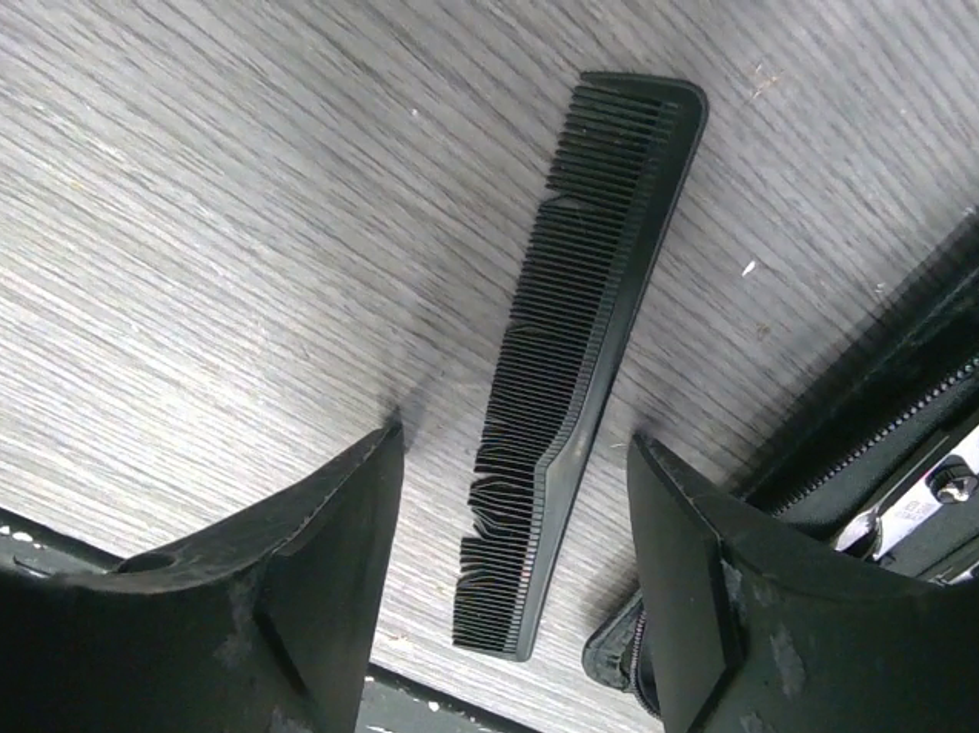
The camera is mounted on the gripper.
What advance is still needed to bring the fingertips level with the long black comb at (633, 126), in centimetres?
Approximately 1.4 centimetres.
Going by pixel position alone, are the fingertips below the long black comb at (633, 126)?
Yes.
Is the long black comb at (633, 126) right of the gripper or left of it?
My answer: right.
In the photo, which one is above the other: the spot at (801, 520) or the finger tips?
The finger tips appear above the spot at (801, 520) in the photo.
